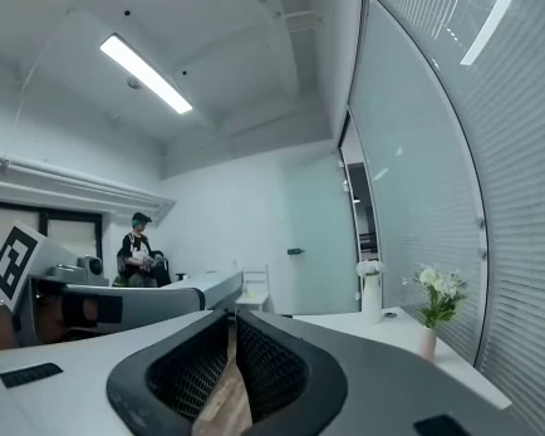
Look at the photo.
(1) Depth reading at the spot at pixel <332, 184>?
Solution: approx. 2.63 m
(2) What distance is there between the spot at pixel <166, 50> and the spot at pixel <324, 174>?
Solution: approx. 2.60 m
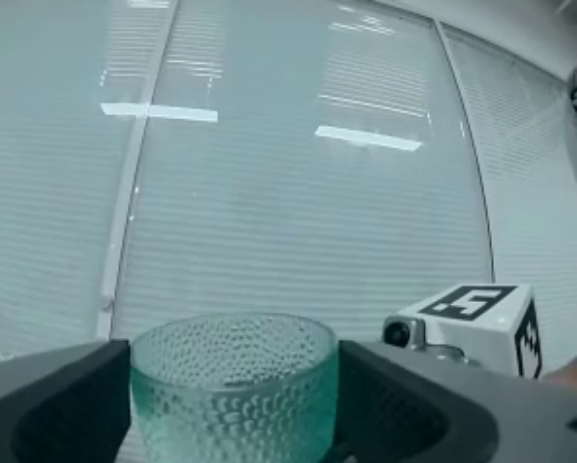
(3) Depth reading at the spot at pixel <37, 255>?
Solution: approx. 0.56 m
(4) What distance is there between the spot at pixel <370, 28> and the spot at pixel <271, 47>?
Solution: approx. 0.44 m
